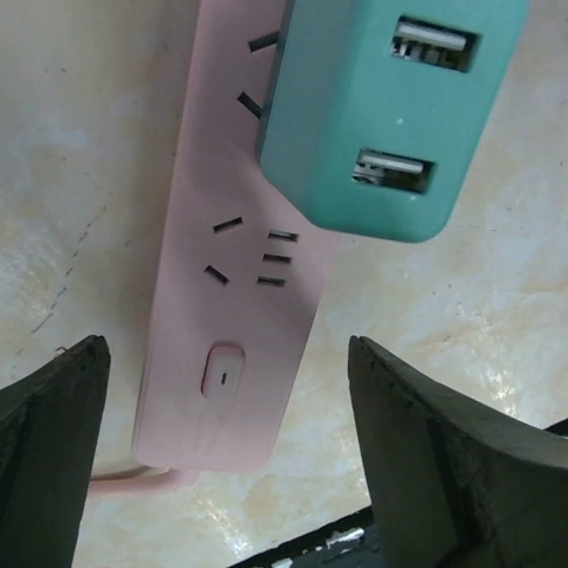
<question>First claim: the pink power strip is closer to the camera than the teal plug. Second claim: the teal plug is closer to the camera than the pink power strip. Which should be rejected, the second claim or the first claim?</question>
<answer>the first claim</answer>
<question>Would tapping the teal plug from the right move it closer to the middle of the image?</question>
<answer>yes</answer>
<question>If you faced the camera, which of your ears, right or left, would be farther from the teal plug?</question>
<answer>right</answer>
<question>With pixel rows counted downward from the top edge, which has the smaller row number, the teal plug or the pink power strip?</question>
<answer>the teal plug</answer>
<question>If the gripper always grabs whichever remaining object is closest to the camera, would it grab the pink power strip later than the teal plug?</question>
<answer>yes</answer>
